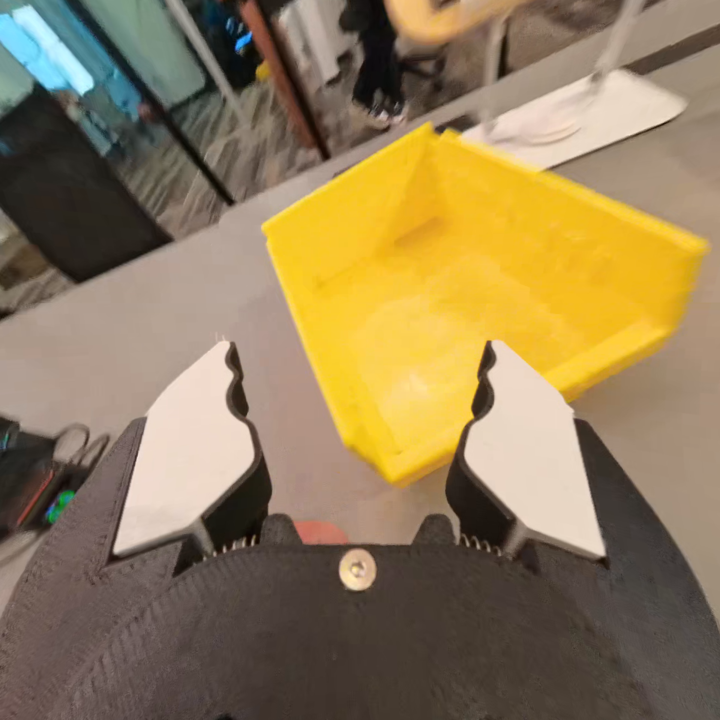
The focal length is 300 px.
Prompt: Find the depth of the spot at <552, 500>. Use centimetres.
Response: ~6.3 cm.

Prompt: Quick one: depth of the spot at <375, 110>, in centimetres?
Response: ~208.2 cm.

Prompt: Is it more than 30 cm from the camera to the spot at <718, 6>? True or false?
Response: True.

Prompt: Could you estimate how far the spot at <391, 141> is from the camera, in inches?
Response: ~21.9 in.

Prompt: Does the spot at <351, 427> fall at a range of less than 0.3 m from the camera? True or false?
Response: True.

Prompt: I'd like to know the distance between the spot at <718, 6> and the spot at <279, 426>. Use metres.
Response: ~0.798 m.

